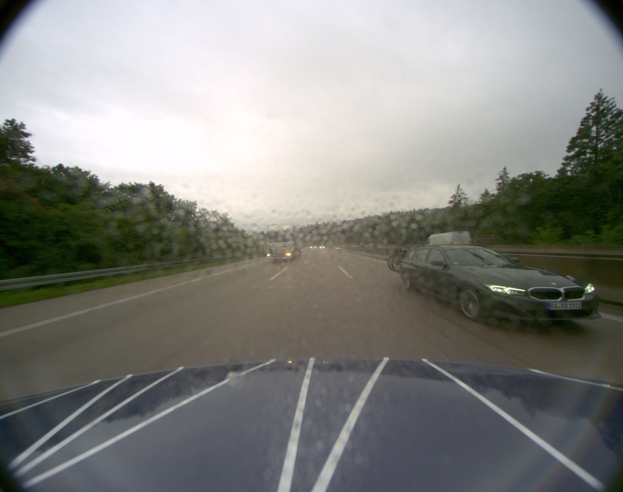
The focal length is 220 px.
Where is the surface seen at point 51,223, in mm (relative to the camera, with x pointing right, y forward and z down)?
(-14514, 12169, -1378)

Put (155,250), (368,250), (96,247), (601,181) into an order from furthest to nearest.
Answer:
(601,181) > (368,250) > (155,250) > (96,247)

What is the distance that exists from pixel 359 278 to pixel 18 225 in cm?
1589

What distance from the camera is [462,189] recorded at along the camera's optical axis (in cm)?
7977

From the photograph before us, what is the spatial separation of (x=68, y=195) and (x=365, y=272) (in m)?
44.2

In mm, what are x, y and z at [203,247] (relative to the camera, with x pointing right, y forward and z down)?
(-12364, 24853, -113)

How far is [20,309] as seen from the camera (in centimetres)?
667

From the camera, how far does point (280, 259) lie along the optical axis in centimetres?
2156

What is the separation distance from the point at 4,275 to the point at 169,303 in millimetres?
9423

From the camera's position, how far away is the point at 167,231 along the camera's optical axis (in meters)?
19.3

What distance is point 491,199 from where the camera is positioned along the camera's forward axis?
69.5 metres

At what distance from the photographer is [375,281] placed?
9560mm

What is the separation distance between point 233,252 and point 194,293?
26278mm

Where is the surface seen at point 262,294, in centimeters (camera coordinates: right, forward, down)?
(-177, 763, 161)

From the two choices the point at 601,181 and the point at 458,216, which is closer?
the point at 601,181

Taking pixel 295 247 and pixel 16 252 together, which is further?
pixel 295 247

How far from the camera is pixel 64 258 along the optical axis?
39.6 feet

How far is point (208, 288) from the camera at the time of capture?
922cm

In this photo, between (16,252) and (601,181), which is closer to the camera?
(16,252)

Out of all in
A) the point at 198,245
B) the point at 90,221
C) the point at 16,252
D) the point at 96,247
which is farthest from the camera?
the point at 198,245

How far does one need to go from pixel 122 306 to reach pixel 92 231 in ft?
34.9

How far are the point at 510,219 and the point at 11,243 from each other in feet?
287

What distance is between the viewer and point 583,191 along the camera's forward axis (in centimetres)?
4600
